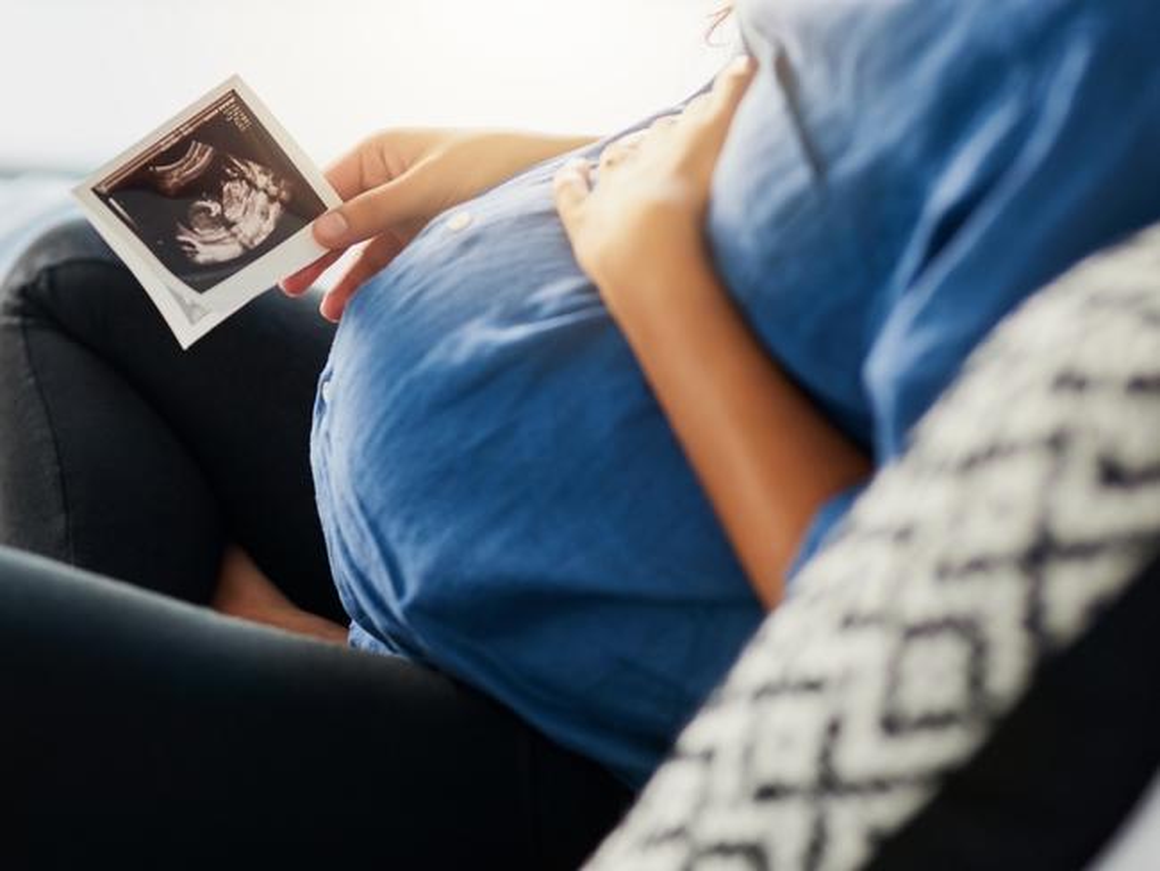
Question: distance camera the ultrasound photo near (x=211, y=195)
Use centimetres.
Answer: Roughly 85.7 centimetres from the viewpoint.

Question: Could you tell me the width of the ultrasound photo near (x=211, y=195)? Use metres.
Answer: Maybe 0.093 metres.

